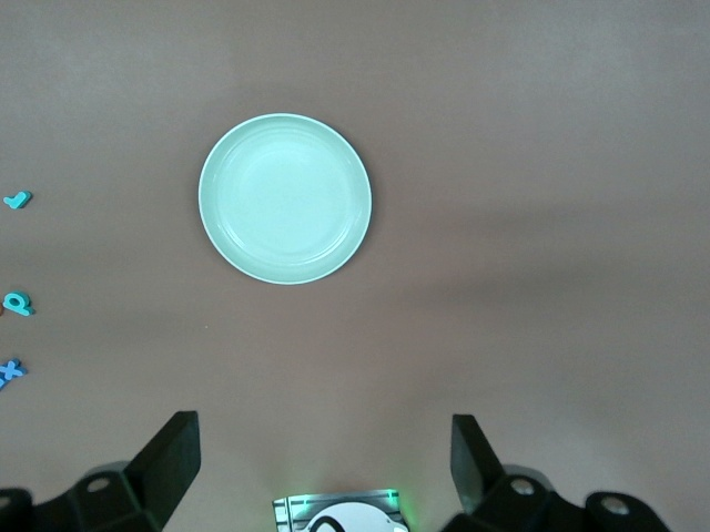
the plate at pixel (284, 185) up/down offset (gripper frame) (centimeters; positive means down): -11.6
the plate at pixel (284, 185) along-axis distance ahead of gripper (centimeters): 36.2
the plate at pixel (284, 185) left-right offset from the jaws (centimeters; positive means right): -7.3
